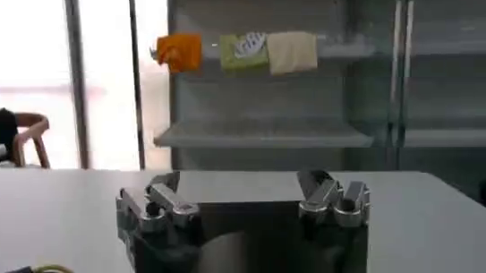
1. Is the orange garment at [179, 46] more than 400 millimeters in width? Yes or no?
No.
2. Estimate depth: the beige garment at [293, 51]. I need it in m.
About 1.157 meters from the camera.
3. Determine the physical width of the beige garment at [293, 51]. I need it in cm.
I'd put it at 18.4 centimeters.
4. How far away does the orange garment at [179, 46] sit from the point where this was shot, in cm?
Approximately 117.8 centimeters.
